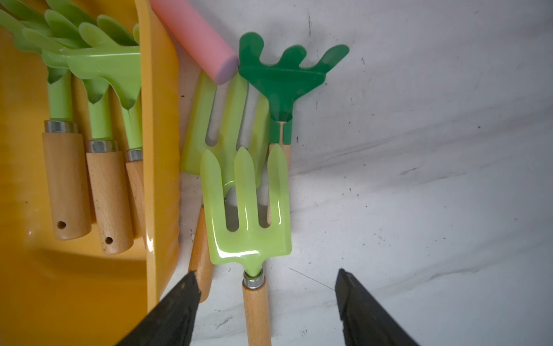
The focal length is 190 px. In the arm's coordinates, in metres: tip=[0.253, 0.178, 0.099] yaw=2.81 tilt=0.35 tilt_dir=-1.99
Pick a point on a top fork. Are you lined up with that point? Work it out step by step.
Top fork: pixel (248, 227)
Spot straight below the gripper: (268, 228)
Gap right in the image ≈ -0.016 m
Gap up in the image ≈ 0.001 m
Image right, in the arm's axes = (cos(yaw), sin(yaw)) = (cos(2.81), sin(2.81)) = (-0.946, 0.326)
Image up, in the arm's axes = (-sin(yaw), cos(yaw)) = (-0.326, -0.946)
Move = gap right × image right + gap up × image up = -0.016 × (-0.946, 0.326) + 0.001 × (-0.326, -0.946) = (0.015, -0.006) m
New position = tip + move = (0.253, 0.178) + (0.015, -0.006) = (0.268, 0.172) m
Length of the move = √(0.015² + (-0.006)²) = 0.016 m
Lined up (within 0.02 m)? 0.016 < 0.02, so yes
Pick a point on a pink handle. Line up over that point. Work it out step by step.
Pink handle: pixel (194, 39)
Spot straight below the gripper: (268, 228)
Gap right in the image ≈ -0.053 m
Gap up in the image ≈ 0.133 m
Image right, in the arm's axes = (cos(yaw), sin(yaw)) = (cos(2.81), sin(2.81)) = (-0.946, 0.326)
Image up, in the arm's axes = (-sin(yaw), cos(yaw)) = (-0.326, -0.946)
Move = gap right × image right + gap up × image up = -0.053 × (-0.946, 0.326) + 0.133 × (-0.326, -0.946) = (0.007, -0.143) m
New position = tip + move = (0.253, 0.178) + (0.007, -0.143) = (0.260, 0.035) m
Length of the move = √(0.007² + (-0.143)²) = 0.143 m
Lined up to begin with (within 0.02 m)? 0.143 ≥ 0.02, so no
